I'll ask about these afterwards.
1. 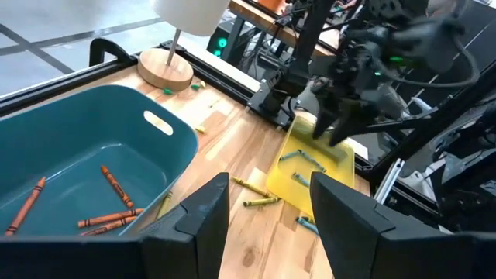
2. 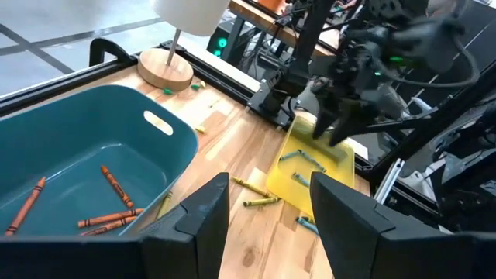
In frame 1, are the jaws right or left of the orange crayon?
Right
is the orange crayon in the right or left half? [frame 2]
Left
